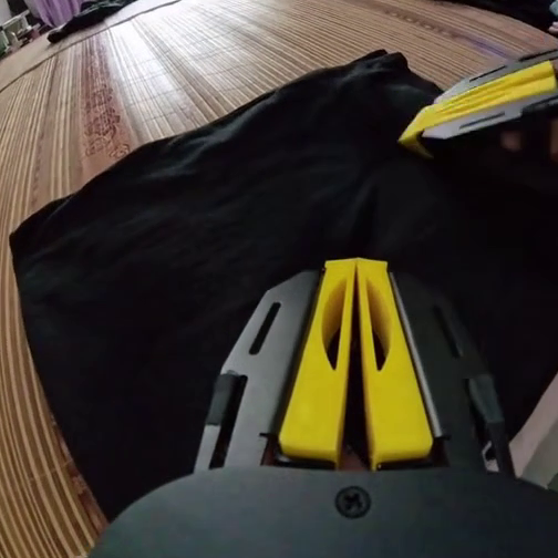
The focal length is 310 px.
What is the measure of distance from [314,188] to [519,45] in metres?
0.947

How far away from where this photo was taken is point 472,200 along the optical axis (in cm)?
36.0

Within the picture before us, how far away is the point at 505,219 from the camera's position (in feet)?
1.111

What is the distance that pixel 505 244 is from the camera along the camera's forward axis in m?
0.325

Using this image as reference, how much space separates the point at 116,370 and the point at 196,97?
58.2cm

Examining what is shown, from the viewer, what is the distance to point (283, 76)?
0.619 metres

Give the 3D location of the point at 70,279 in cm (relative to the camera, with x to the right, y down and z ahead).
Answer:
(-27.5, 0.3, 36.9)

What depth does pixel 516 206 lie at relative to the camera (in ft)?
1.125

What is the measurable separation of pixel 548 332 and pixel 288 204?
0.362 metres

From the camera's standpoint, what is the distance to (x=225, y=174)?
418mm

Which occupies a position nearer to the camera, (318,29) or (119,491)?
(119,491)

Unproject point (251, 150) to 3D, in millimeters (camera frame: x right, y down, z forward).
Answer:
(-45, -187, 439)

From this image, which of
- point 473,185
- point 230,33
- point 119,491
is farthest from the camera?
point 230,33

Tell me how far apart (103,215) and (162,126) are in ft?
0.952

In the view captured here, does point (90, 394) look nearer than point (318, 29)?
Yes

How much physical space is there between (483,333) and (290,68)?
2.279ft

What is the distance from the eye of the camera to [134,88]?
73.2 cm

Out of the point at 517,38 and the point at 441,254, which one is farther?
the point at 517,38

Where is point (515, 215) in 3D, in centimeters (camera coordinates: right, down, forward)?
(31.8, -8.8, 33.8)

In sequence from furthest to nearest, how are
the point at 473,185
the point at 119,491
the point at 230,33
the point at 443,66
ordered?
the point at 230,33
the point at 443,66
the point at 473,185
the point at 119,491

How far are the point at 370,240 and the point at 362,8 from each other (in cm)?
107.3

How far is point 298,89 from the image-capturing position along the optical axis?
49.7cm

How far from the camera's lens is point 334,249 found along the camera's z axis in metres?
0.352
